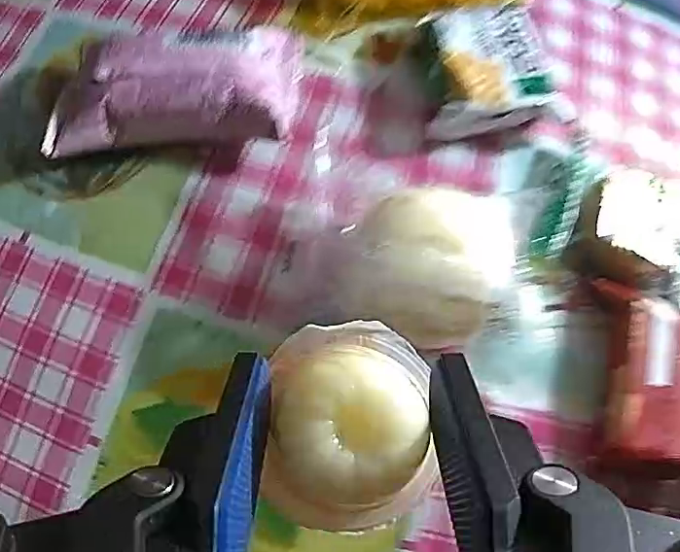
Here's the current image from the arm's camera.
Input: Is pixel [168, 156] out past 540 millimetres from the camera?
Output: no
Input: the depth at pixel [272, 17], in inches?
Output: Along the camera's viewing axis, pixel [272, 17] is 11.1 inches out.
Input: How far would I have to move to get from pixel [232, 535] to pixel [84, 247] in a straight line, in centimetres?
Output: Pixel [232, 535] and pixel [84, 247] are 18.3 centimetres apart.
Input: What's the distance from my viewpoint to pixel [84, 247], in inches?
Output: Pixel [84, 247] appears at a camera distance of 9.0 inches.
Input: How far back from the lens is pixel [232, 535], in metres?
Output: Pixel [232, 535] is at a depth of 0.077 metres.
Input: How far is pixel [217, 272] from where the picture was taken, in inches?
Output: From the lens, pixel [217, 272] is about 9.1 inches away.
